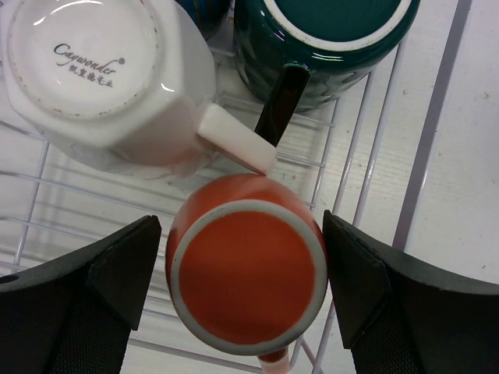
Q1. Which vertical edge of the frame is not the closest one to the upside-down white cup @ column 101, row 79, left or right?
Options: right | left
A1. right

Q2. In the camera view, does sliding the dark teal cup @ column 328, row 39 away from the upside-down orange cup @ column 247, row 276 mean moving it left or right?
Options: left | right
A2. right

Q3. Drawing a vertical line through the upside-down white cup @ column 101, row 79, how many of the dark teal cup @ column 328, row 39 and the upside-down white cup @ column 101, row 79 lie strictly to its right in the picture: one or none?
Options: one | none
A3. one

